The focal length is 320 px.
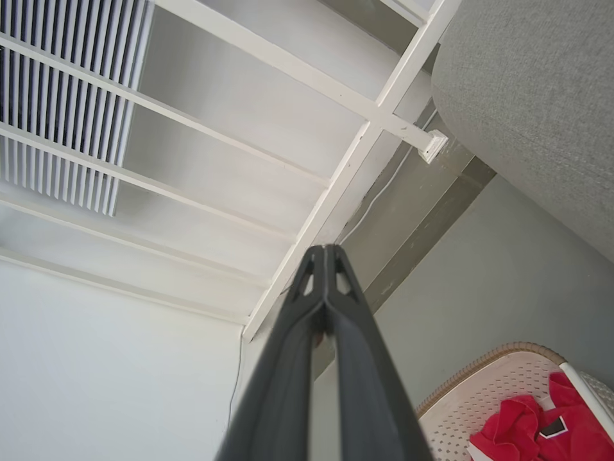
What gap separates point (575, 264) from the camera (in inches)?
17.32

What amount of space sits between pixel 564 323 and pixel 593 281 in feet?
0.227

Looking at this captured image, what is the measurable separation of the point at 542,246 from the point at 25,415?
130.1cm

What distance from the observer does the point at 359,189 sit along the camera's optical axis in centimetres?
100.3

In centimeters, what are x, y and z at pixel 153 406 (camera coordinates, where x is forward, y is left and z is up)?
(96.3, 47.2, -54.1)

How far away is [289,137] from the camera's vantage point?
0.957 metres

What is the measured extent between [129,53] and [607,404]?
36.15 inches

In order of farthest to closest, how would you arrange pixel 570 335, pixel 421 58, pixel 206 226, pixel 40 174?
pixel 206 226, pixel 40 174, pixel 421 58, pixel 570 335

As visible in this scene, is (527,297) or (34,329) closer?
(527,297)

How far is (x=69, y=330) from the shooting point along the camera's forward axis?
907 millimetres

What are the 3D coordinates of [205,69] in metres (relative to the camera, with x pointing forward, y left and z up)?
(0.846, 0.273, 0.434)

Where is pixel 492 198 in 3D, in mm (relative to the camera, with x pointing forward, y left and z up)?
(620, -374, 65)

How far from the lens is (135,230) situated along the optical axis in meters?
1.017

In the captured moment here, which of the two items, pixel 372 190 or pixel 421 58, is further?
pixel 372 190

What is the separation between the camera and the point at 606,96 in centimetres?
16.1

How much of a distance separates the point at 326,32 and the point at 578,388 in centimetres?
87.6

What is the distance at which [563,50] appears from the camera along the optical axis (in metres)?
0.190

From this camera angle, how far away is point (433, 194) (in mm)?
686

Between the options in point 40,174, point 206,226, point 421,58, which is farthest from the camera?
point 206,226

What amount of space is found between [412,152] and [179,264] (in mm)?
796

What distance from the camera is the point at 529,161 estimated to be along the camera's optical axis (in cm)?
23.2

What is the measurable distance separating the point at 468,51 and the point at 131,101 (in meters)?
0.694

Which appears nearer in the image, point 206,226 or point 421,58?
point 421,58
